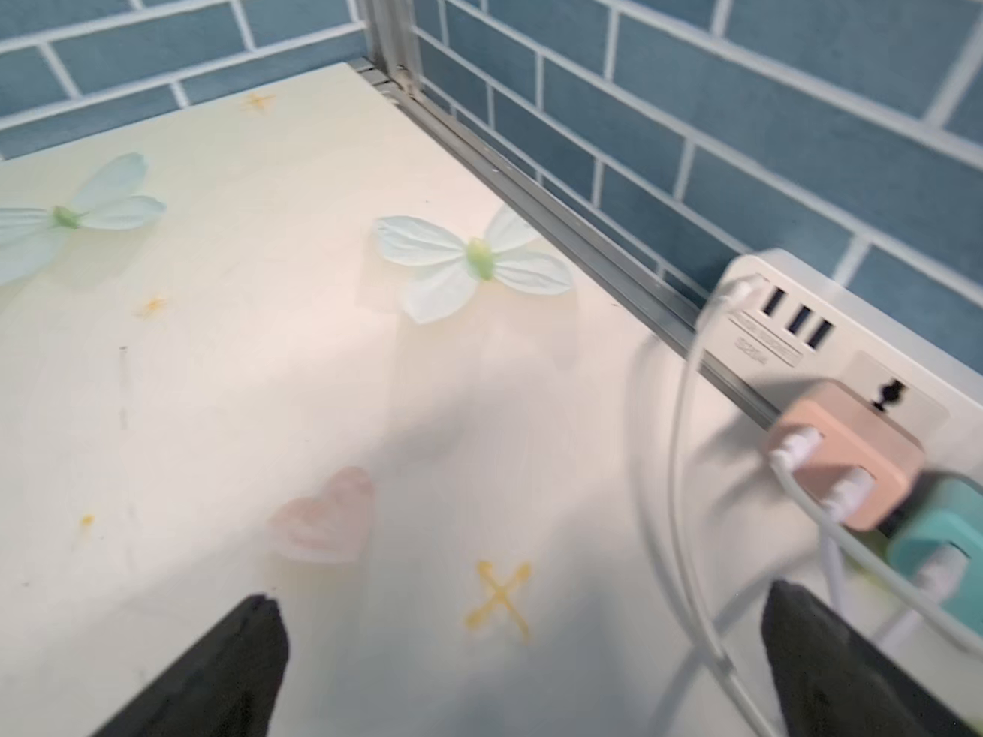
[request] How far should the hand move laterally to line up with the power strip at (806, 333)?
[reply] Right by 4.9 inches.
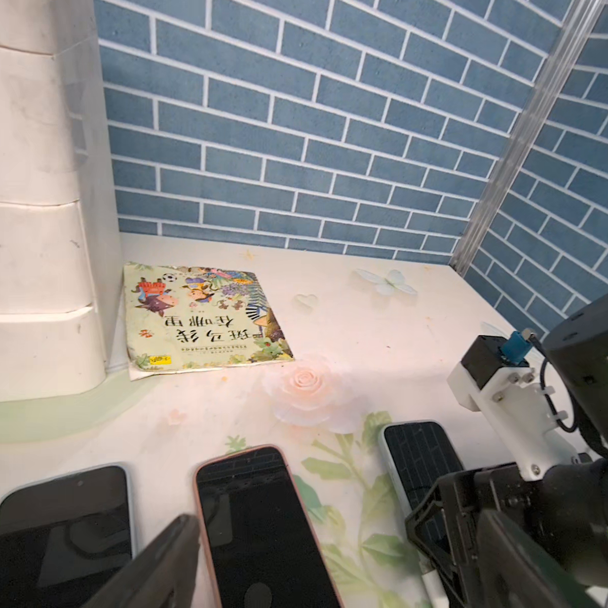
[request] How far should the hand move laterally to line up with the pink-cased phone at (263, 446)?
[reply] Left by 2.5 inches.
